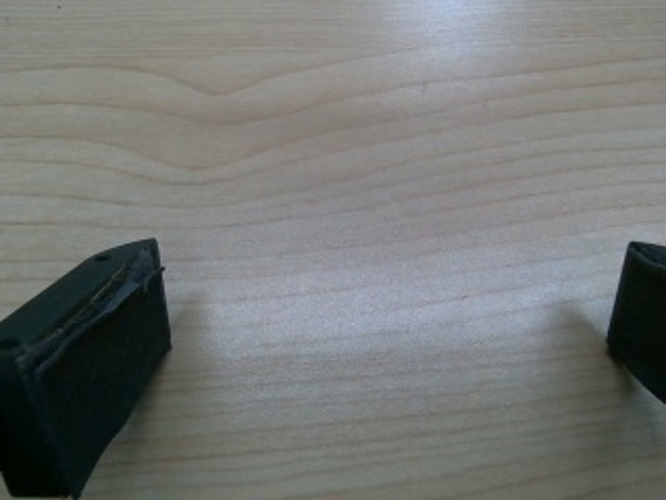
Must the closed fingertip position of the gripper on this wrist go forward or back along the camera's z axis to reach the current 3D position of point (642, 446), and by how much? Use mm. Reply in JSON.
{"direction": "back", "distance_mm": 22}

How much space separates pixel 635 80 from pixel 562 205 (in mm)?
53

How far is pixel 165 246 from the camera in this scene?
4.52 inches

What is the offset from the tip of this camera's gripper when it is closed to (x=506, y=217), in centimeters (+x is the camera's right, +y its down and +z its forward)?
(3.2, -1.6, 0.0)

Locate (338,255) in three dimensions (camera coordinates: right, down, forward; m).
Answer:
(0.001, 0.001, 0.112)

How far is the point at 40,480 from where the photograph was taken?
0.061 metres

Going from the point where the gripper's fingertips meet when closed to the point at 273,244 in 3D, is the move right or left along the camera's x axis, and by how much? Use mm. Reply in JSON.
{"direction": "left", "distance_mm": 27}

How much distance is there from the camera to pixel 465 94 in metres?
0.131

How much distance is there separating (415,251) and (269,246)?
0.119 feet

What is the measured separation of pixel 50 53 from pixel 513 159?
144mm

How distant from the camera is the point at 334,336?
0.104m

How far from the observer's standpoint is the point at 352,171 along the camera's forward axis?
122 mm

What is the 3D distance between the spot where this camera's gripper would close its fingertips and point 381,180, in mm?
27

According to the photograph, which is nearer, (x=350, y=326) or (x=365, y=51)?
(x=350, y=326)

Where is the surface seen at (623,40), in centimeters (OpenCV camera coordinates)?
(9.1, -6.5, 13.8)

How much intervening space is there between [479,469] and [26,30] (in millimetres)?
183

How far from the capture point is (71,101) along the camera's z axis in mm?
134

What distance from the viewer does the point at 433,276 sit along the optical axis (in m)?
0.109

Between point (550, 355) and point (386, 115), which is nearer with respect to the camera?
point (550, 355)

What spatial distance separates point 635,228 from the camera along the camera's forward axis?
4.36 inches

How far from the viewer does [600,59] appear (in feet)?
0.444

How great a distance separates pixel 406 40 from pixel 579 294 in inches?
3.57

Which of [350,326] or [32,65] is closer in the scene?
[350,326]

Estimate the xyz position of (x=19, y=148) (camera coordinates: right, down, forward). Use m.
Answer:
(-0.088, -0.028, 0.128)
